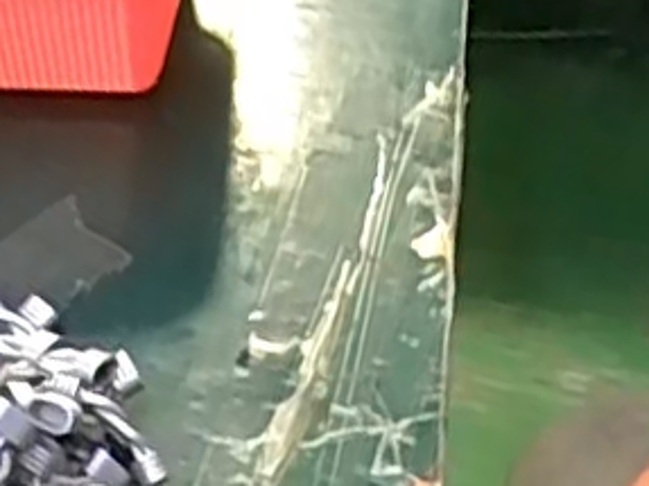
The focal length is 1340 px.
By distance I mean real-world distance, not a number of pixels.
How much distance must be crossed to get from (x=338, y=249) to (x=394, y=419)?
0.079 meters

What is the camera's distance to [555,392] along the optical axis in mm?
1461

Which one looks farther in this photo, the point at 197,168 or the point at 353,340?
the point at 197,168

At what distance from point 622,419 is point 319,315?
1036 mm

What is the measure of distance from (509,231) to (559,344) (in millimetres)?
143

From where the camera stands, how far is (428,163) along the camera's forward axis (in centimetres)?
52.8

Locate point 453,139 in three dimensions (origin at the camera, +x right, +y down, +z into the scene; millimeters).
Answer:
(51, -41, 538)

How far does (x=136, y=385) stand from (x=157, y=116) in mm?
169

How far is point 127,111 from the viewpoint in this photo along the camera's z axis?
1.808ft

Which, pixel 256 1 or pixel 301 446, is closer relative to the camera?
pixel 301 446

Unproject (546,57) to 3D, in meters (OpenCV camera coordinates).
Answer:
(0.306, -0.259, 1.897)

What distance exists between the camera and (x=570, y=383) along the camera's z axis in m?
1.468

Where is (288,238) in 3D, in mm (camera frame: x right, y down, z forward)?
(-13, -2, 487)

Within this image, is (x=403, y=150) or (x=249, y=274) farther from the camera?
(x=403, y=150)

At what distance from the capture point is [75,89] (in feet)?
1.749

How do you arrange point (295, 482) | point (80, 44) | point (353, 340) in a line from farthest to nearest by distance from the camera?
point (80, 44), point (353, 340), point (295, 482)

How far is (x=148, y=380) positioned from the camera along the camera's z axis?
1.392 feet

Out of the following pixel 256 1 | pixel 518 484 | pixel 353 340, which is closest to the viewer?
pixel 353 340

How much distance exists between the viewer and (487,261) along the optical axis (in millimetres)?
1574

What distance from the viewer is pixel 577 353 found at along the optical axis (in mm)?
1515

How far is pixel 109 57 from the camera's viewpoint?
1.690 ft

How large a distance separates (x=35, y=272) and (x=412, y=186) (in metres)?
0.147

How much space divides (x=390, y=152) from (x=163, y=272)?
0.360 feet
